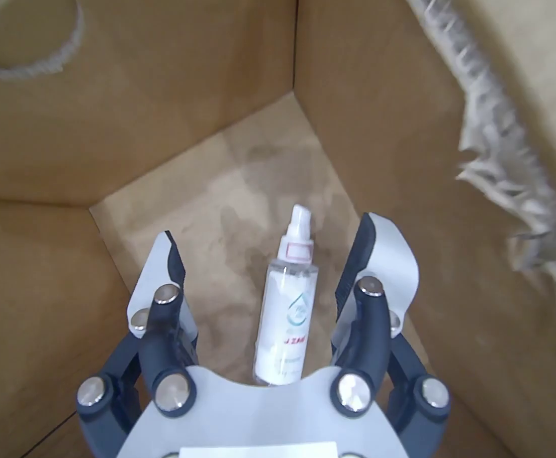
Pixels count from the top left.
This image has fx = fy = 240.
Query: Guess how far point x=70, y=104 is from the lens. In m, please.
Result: 0.110 metres.
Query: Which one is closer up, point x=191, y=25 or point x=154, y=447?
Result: Point x=154, y=447.
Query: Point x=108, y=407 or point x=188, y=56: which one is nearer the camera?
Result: Point x=108, y=407.
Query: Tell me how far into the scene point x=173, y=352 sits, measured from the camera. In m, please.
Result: 0.071 metres.
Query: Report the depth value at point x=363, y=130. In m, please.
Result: 0.132 metres.
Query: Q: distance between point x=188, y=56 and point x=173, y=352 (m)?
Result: 0.136 metres.
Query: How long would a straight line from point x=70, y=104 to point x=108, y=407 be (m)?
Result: 0.130 metres.
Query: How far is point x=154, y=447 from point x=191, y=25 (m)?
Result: 0.154 metres.
